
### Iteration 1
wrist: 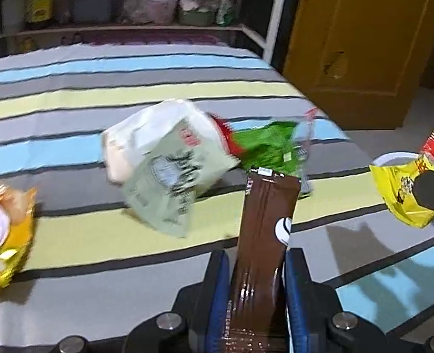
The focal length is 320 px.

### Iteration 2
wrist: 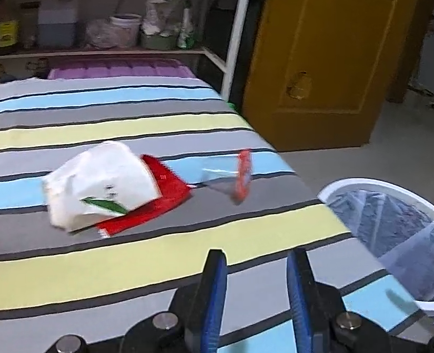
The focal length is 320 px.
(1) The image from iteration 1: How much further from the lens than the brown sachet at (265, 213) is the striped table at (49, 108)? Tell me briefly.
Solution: The striped table at (49, 108) is farther by 18.7cm.
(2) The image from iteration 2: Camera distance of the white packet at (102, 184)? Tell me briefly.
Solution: Somewhere near 24.7cm.

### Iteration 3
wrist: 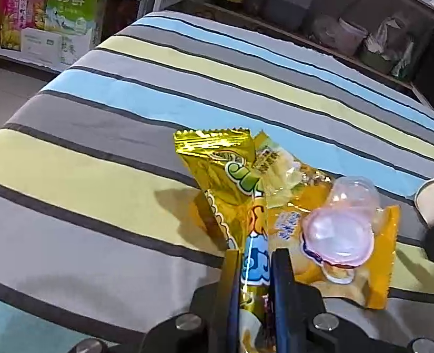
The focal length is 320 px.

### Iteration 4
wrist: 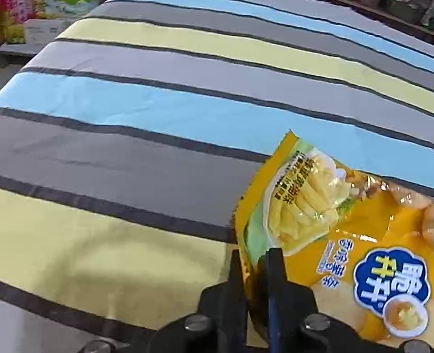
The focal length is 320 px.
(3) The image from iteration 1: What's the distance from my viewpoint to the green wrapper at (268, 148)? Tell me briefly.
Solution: The green wrapper at (268, 148) sits about 25.6cm away.
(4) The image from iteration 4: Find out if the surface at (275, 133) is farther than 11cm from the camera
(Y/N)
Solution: Y
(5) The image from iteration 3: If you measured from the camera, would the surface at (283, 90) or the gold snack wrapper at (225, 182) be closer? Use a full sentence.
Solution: The gold snack wrapper at (225, 182) is closer to the camera.
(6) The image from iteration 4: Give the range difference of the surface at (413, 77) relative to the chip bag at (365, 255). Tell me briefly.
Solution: The surface at (413, 77) is farther by 16.1cm.
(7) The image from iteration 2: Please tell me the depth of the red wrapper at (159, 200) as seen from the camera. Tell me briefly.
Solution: I'd say 28.5cm.
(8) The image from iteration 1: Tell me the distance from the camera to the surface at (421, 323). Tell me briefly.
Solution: About 16.6cm from the camera.
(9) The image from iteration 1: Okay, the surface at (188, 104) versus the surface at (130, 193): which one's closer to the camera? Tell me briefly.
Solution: The closer one is the surface at (130, 193).
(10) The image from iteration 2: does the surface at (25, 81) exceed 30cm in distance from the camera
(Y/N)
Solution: Y
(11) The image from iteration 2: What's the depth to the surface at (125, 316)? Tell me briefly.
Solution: Close to 19.1cm.
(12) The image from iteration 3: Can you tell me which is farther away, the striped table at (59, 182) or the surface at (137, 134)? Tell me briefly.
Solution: the surface at (137, 134)
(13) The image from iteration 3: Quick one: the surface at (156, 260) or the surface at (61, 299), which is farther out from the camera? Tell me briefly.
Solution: The surface at (156, 260).
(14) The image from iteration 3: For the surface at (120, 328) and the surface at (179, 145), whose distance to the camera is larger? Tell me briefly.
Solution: The surface at (179, 145).
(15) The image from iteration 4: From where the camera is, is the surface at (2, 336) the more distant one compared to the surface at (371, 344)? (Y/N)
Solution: Y
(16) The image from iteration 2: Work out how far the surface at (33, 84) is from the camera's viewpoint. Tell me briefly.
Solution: 44.4cm.
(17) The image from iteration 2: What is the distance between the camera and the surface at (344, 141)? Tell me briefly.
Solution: It's roughly 158.3cm from the lens.
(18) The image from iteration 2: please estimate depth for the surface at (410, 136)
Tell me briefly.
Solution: Somewhere near 200.6cm.
